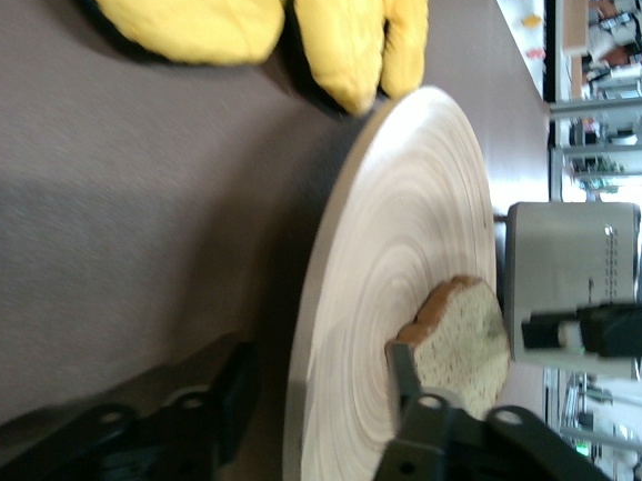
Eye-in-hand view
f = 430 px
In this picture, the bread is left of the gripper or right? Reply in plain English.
Measured against the claw, the bread lies right.

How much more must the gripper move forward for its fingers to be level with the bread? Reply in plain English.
The forward distance from the fingertips along the gripper's axis to the bread is 12.5 cm.

